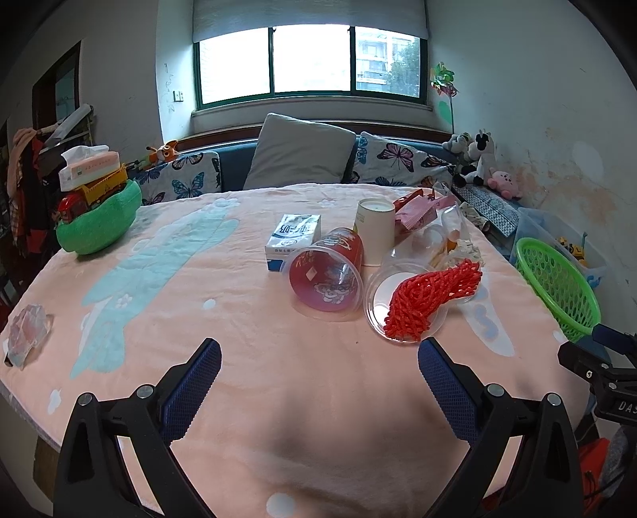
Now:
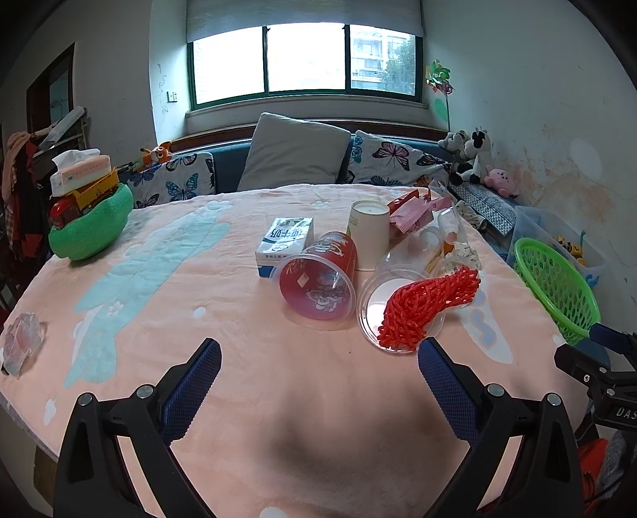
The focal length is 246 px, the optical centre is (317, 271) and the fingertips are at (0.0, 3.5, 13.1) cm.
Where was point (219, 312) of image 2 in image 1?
[229, 303]
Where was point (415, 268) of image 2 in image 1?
[420, 262]
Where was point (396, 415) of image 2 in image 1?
[403, 404]
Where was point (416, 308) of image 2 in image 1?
[421, 298]
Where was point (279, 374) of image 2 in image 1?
[289, 363]
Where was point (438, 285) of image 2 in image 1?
[441, 277]
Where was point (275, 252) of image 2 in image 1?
[284, 246]
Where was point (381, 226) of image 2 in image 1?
[387, 223]
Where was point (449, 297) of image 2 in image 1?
[452, 289]
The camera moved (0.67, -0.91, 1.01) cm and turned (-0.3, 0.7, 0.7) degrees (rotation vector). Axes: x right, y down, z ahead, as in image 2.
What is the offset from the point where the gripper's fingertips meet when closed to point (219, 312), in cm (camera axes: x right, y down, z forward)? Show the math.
In image 1: (229, 303)
Lens distortion: small
With the camera's turn undone = (229, 303) rotated by (0.3, -0.7, -0.7) degrees = (226, 303)
Shift in y = 303 - 312 = -9 px, too small to triangulate
Depth ~ 28.6 cm
Right of the camera ~ -12.3 cm
Down from the camera ~ 5.1 cm
From the fingertips = (right, down, depth) - fingertips = (-12.3, 5.1, 28.6) - (0.0, 3.5, 13.1) = (-12.3, 1.6, 15.5) cm
Between the fingers? no
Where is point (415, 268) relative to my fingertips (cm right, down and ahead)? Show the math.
In image 1: (420, 262)
Lens distortion: small
With the camera's turn undone = (420, 262) rotated by (0.3, -0.7, -0.7) degrees = (416, 260)
Shift in y = 260 - 268 = -8 px, too small to triangulate
Depth ~ 29.0 cm
Right of the camera ~ 12.3 cm
Down from the camera ~ -0.3 cm
From the fingertips = (right, down, depth) - fingertips = (12.3, -0.3, 29.0) - (0.0, 3.5, 13.1) = (12.3, -3.8, 15.9) cm
Between the fingers? no
